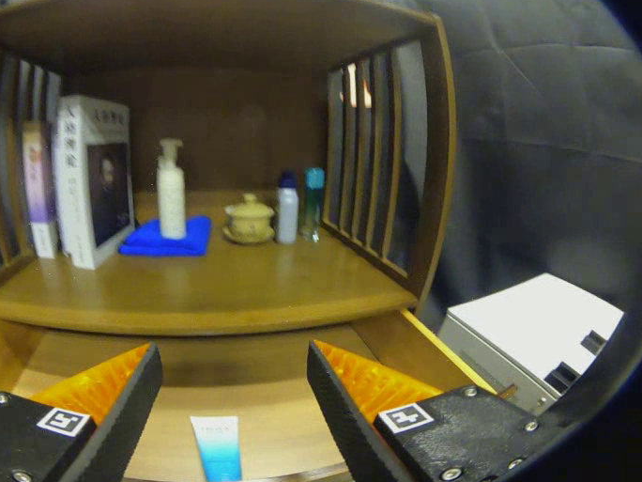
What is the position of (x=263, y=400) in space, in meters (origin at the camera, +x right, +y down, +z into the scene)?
(-0.052, 0.217, 0.314)

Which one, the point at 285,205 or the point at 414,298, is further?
the point at 285,205

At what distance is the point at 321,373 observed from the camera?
13.1cm

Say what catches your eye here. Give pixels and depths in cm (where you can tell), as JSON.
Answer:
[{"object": "small tube", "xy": [215, 449]}, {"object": "drawer", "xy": [203, 393], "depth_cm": 30.8}, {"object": "countertop", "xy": [193, 293], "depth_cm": 32.6}]

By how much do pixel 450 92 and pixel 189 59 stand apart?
42.9 cm

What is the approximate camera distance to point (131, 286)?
314mm

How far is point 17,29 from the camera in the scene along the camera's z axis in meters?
0.119

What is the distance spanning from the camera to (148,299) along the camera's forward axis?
0.971 feet

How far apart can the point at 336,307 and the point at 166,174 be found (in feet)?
1.108

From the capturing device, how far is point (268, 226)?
0.525 metres

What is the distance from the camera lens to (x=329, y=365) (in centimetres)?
13.1

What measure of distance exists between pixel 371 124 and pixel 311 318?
0.343 metres

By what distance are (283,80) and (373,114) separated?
0.238m

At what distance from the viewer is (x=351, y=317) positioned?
33.4cm

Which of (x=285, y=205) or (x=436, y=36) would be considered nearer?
(x=436, y=36)

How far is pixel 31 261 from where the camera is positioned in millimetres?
300

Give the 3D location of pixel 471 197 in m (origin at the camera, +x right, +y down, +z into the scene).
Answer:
(0.590, -0.166, 1.066)
